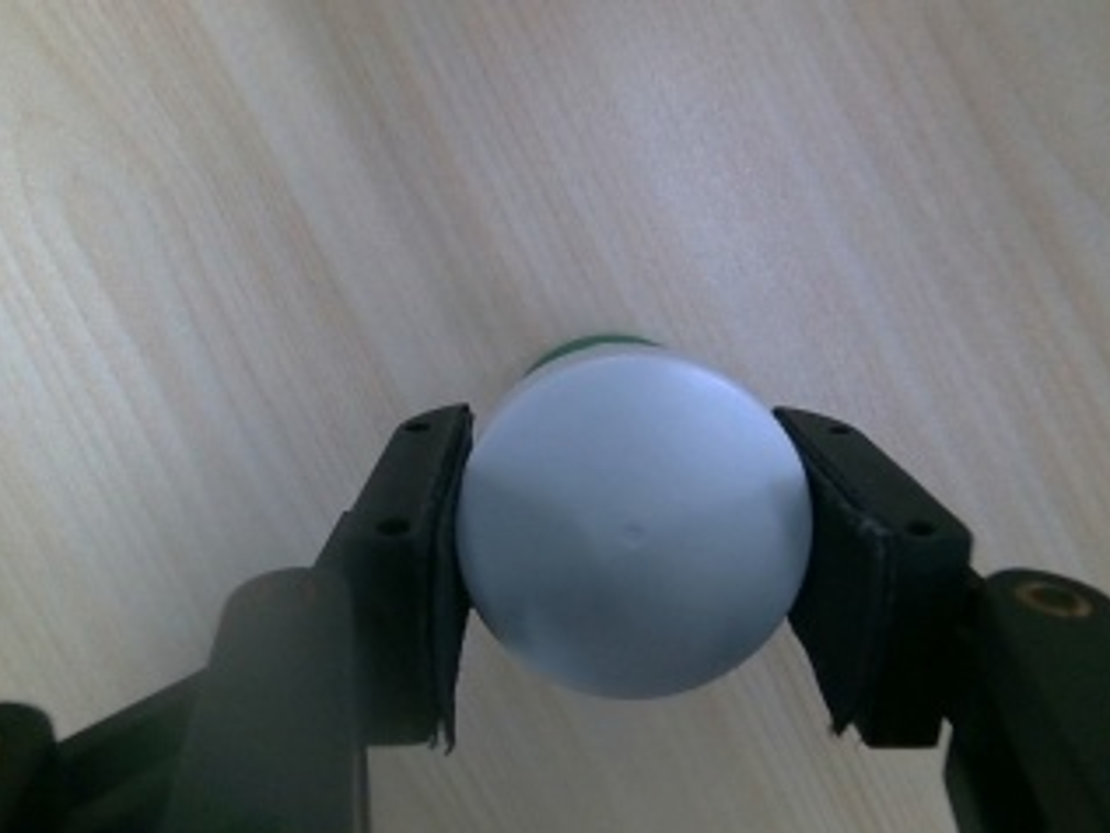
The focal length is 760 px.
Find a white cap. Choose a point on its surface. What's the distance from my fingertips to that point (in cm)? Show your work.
Where the fingertips would meet: at (612, 463), depth: about 11.2 cm
White cap: at (632, 533), depth: about 8.2 cm
Ahead = object depth - fingertip depth = 8.2 - 11.2 = -3.0 cm
Right of the fingertips: about 0.0 cm
Down from the fingertips: about 0.6 cm
Straight-line distance = sqrt(ahead^2 + right^2 + down^2) = sqrt((-3.0)^2 + 0.0^2 + 0.6^2) = 3.1 cm
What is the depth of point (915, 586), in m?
0.072
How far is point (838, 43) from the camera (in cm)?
13.0
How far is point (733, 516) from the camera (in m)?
0.083
